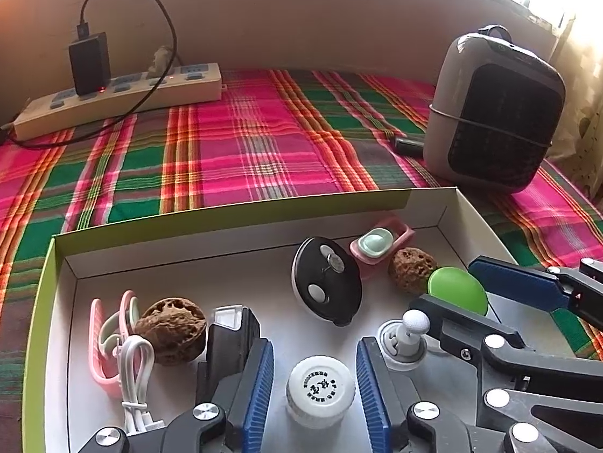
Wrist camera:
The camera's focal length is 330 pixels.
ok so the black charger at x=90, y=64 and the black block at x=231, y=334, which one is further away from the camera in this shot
the black charger
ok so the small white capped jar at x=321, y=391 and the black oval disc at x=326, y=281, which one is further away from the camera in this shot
the black oval disc
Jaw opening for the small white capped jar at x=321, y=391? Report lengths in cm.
2.7 centimetres
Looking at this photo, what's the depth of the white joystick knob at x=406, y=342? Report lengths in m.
0.141 metres
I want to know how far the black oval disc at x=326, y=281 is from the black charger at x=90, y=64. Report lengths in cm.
35.1 centimetres
